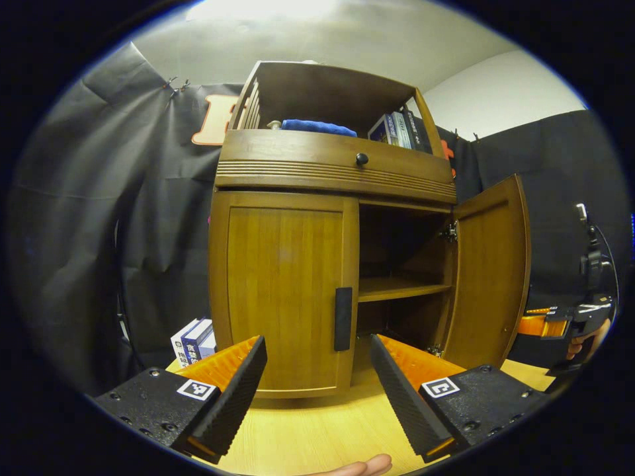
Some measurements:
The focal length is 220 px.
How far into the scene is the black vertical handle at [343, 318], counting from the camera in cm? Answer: 35.1 cm
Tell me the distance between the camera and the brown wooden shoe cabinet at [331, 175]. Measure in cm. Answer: 37.8 cm
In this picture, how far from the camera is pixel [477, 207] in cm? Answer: 36.9 cm
